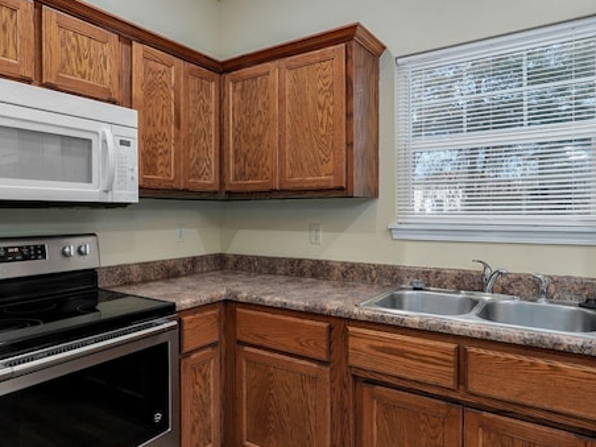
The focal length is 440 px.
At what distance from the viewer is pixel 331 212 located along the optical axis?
264cm

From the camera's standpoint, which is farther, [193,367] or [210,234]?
[210,234]

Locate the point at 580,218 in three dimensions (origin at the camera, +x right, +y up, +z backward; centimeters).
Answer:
(125, 2, -200)

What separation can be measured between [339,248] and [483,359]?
1147mm

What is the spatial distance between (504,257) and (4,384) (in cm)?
209

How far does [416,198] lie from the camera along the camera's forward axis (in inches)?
94.4

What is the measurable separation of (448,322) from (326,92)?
1271 mm

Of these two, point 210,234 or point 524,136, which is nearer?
point 524,136

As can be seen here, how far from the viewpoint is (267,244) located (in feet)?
9.50

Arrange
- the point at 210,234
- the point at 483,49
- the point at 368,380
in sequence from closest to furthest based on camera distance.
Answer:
the point at 368,380
the point at 483,49
the point at 210,234

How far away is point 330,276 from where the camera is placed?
2.62 m

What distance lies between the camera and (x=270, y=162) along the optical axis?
246cm

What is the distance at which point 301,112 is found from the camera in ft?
7.69

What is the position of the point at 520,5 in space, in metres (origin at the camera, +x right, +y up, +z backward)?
(1.04, 1.02, -2.08)

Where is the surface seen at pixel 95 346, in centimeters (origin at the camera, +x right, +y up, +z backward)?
(-73, -44, -156)

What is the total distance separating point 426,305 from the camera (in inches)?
87.7

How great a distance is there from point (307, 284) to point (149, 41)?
1.52m

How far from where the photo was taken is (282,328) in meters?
2.06

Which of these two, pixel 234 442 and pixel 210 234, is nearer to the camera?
pixel 234 442

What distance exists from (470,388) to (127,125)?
70.3 inches

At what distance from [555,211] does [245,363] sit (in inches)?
64.2

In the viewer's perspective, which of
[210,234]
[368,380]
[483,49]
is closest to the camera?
[368,380]

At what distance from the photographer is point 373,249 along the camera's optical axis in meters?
2.50
